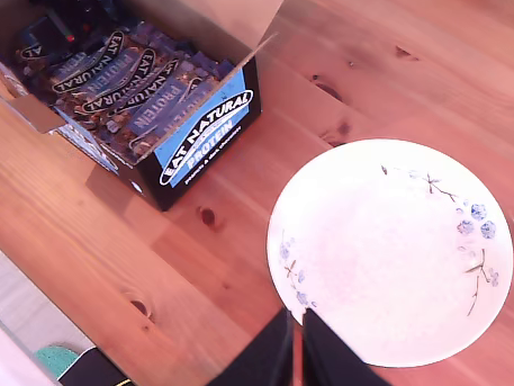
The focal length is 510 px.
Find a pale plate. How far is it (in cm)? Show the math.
Position in the image: (389, 240)
Edge pixels: (285, 186), (498, 313)
Size in pixels = sqrt((498 - 285)^2 + (313 - 186)^2) = 248 px
Physical size ≈ 19.5 cm
Depth = focal length * physical size / size in pixels = 510 * 19.5 / 248 = 40.1 cm
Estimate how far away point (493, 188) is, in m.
0.47
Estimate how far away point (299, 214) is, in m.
0.44
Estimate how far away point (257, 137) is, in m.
0.50
